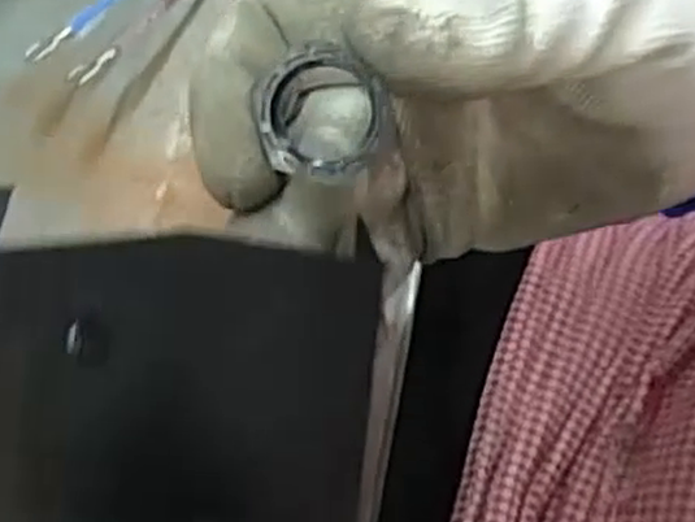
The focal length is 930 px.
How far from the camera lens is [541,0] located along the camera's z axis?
165 millimetres

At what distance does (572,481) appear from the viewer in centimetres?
35.5

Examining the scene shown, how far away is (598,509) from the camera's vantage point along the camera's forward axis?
0.346 m

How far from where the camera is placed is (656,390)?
1.161 ft

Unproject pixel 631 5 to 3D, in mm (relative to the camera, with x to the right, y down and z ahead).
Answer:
(50, -46, 171)

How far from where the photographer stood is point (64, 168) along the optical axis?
29.6 centimetres

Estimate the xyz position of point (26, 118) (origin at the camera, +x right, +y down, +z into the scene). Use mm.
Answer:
(-109, -48, 303)

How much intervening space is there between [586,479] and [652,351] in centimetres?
5.3

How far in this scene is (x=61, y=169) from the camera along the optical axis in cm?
29.5

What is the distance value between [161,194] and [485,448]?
161 millimetres

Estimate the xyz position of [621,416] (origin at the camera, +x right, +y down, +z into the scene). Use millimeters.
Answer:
(94, 52, 358)

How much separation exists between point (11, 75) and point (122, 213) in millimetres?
70

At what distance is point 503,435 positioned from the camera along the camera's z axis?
0.371 meters

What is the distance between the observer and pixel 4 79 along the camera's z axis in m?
0.308

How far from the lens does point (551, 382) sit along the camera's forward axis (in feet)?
1.235
